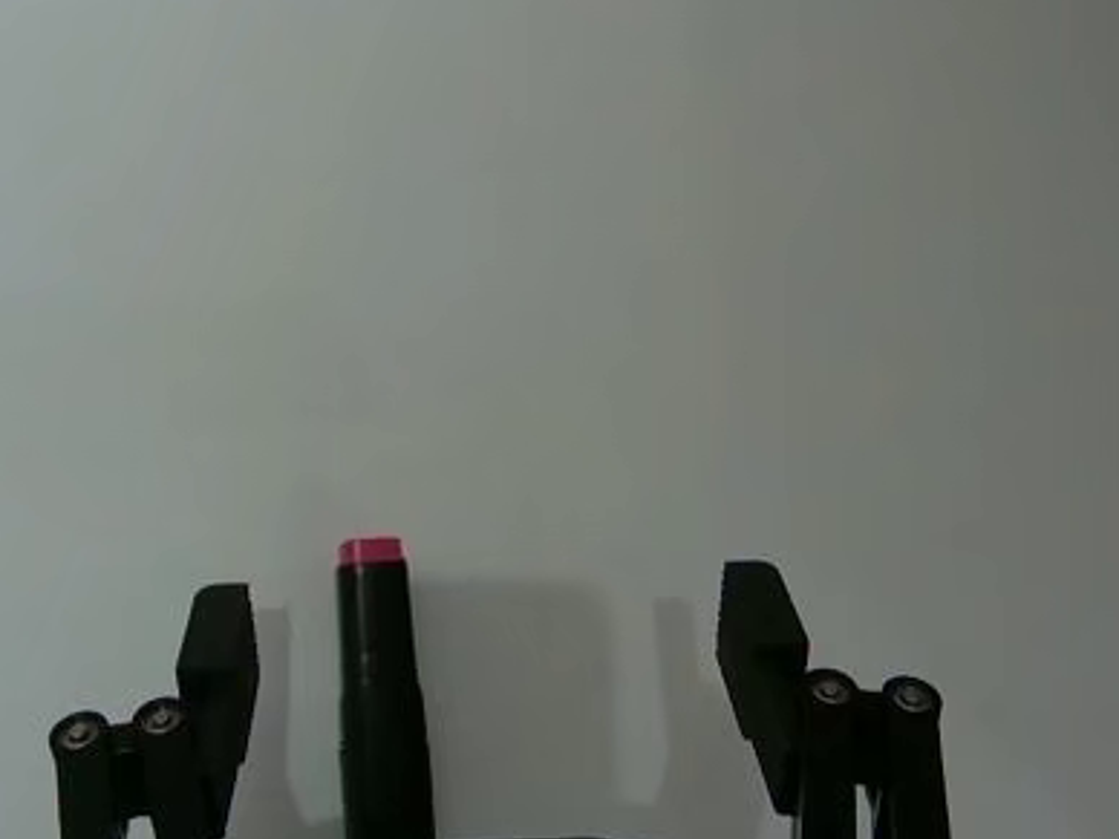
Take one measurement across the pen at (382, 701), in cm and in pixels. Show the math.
Real span ≈ 1.5 cm
Edge pixels: (342, 704), (422, 699)
Span in the image = √((422 - 342)² + (704 - 699)²) = 80 px
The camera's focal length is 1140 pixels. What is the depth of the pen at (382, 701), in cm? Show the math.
Depth = focal length × real span / span in the image = 1140 × 1.5 / 80 = 21.4 cm
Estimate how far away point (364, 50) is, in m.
0.291
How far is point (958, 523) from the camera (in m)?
0.276
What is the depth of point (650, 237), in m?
0.288
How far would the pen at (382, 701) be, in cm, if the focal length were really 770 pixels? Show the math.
Depth = focal length × real span / span in the image = 770 × 1.5 / 80 = 14.4 cm
